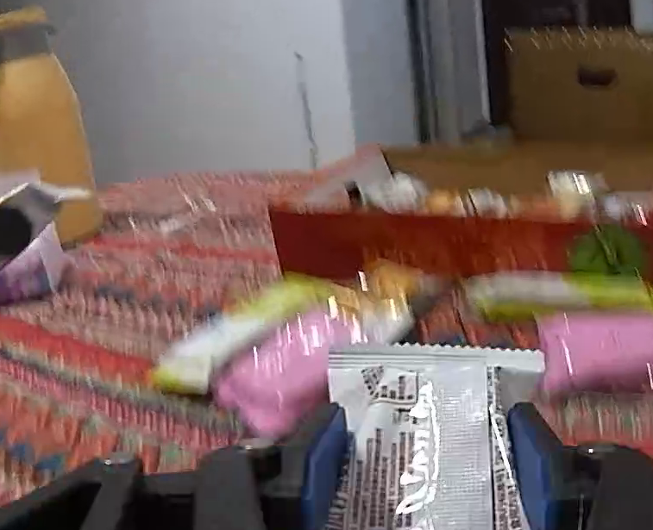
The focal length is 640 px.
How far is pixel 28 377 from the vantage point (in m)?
0.468

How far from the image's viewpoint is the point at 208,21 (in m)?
3.266

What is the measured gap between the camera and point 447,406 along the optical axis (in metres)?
0.140

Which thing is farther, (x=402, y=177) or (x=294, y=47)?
(x=294, y=47)

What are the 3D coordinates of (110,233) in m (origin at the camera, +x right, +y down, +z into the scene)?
(-0.286, -0.040, 0.813)

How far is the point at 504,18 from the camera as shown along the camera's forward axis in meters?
4.589

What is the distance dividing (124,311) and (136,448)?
22.2 cm

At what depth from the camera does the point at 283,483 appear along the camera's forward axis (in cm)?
9.6

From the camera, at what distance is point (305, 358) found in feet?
1.268

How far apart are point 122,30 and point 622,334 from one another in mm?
3804

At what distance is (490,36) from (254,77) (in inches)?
92.06

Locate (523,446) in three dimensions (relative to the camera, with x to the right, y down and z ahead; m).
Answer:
(0.036, 0.035, 0.114)

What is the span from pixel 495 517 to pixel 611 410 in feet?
0.799

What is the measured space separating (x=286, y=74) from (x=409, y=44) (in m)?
0.929

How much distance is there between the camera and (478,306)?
0.466 meters

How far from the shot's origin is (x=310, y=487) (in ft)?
0.316

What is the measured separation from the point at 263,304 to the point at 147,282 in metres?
0.197

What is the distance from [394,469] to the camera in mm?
128

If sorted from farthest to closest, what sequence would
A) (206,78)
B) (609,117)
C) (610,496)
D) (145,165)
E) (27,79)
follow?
(145,165) > (206,78) > (609,117) > (27,79) > (610,496)

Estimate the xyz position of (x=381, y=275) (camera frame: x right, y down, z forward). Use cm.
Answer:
(4.1, 0.8, 47.9)

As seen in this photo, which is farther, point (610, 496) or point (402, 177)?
point (402, 177)

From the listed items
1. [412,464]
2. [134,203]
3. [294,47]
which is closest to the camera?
[412,464]

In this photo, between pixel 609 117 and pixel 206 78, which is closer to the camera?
pixel 609 117
